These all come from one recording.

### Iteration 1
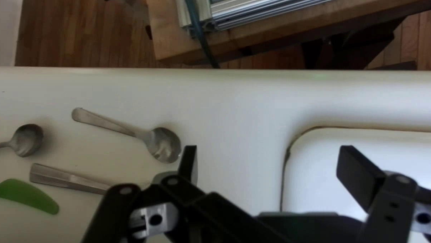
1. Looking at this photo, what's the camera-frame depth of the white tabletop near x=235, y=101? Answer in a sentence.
The z-distance from the camera to the white tabletop near x=235, y=101 is 228 mm.
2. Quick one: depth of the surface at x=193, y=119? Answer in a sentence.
From the lens, the surface at x=193, y=119 is about 237 mm away.

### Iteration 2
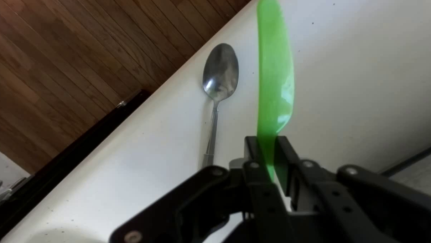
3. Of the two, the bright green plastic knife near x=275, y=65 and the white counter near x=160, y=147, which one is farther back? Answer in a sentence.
Between the bright green plastic knife near x=275, y=65 and the white counter near x=160, y=147, the greater distance from the camera belongs to the white counter.
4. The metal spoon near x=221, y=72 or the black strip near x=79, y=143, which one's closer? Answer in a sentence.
Checking the black strip near x=79, y=143 against the metal spoon near x=221, y=72, the one with less depth is the metal spoon.
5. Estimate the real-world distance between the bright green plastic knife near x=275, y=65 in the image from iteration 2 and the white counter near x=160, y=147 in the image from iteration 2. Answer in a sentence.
A string stretched from the bright green plastic knife near x=275, y=65 in the image from iteration 2 to the white counter near x=160, y=147 in the image from iteration 2 would measure 181 mm.
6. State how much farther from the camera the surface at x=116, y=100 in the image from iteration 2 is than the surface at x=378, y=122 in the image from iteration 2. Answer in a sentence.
The depth gap between the surface at x=378, y=122 in the image from iteration 2 and the farther surface at x=116, y=100 in the image from iteration 2 is 1027 mm.
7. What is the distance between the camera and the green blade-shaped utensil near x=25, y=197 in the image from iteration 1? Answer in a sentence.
The depth at the green blade-shaped utensil near x=25, y=197 in the image from iteration 1 is 279 mm.
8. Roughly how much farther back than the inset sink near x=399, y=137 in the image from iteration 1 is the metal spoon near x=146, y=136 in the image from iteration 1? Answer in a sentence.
The range offset of the metal spoon near x=146, y=136 in the image from iteration 1 beyond the inset sink near x=399, y=137 in the image from iteration 1 is 65 mm.
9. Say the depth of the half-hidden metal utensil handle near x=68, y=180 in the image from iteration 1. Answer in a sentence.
The depth of the half-hidden metal utensil handle near x=68, y=180 in the image from iteration 1 is 266 mm.
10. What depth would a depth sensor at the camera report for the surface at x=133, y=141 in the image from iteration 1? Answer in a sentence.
Looking through the camera, the surface at x=133, y=141 in the image from iteration 1 is about 251 mm away.
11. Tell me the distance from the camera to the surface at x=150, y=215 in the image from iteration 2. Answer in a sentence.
From where the picture was taken, the surface at x=150, y=215 in the image from iteration 2 is about 92 mm away.
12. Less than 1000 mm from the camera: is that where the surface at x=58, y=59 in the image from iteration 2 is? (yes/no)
no
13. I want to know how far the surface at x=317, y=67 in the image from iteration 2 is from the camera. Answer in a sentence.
The estimated depth of the surface at x=317, y=67 in the image from iteration 2 from the camera is 252 mm.
